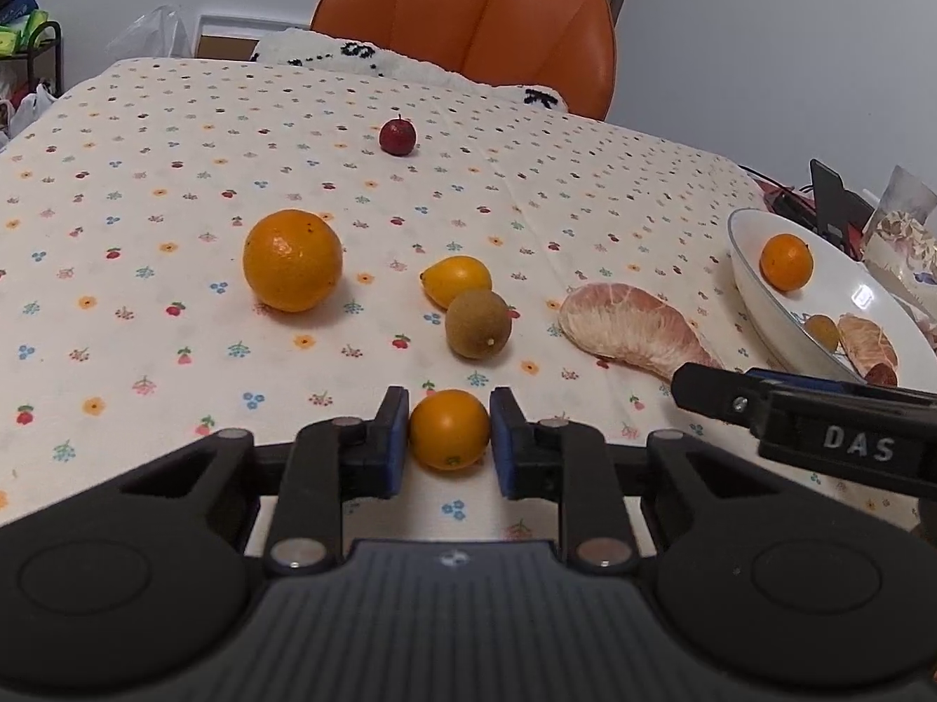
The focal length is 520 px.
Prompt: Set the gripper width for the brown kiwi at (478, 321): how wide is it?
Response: 1.0in

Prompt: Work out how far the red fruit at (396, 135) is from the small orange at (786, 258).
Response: 10.8in

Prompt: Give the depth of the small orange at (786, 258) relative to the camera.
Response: 12.0in

